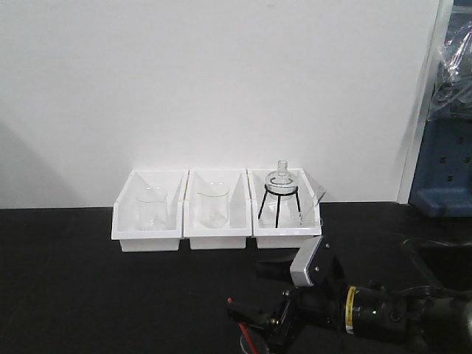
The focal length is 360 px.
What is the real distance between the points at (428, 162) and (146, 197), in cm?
77.6
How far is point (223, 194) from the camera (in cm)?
101.0
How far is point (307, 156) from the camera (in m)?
0.994
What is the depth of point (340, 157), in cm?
99.6
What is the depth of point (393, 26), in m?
0.870
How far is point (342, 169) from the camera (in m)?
1.018
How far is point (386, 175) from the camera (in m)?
1.040
